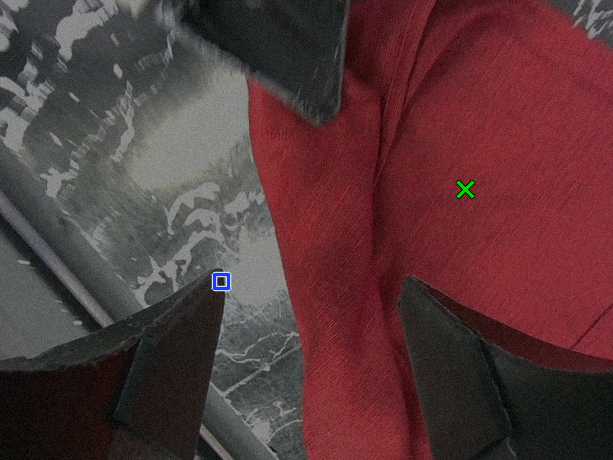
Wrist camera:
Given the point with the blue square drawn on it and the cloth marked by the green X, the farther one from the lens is the cloth marked by the green X.
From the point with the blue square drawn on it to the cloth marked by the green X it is 4.9 inches.
